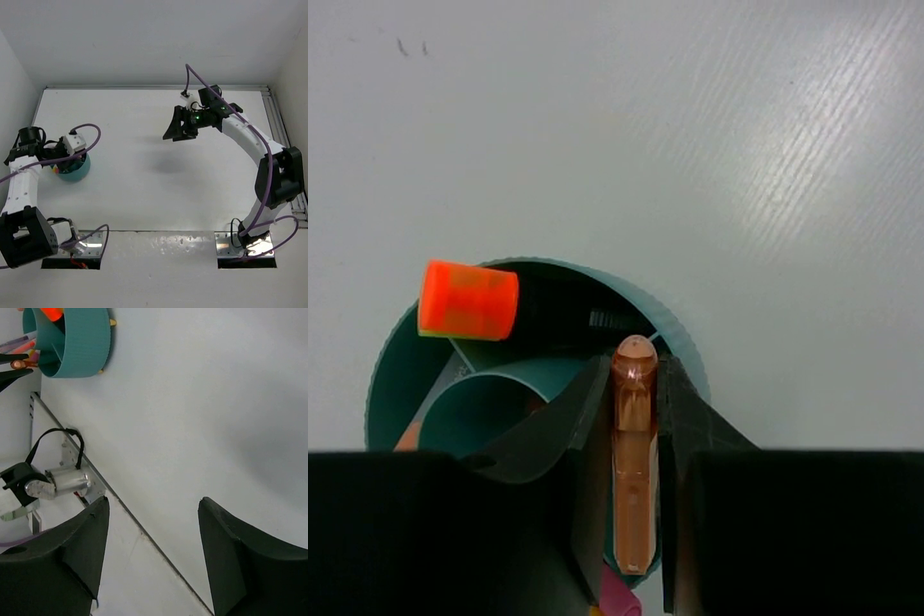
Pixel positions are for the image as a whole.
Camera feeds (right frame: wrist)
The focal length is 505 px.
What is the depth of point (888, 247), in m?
0.265
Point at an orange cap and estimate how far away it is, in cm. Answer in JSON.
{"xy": [468, 299], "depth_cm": 18.8}
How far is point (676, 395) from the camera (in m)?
0.109
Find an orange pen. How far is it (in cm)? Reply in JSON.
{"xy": [634, 449], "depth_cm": 12.9}
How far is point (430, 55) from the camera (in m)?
0.316
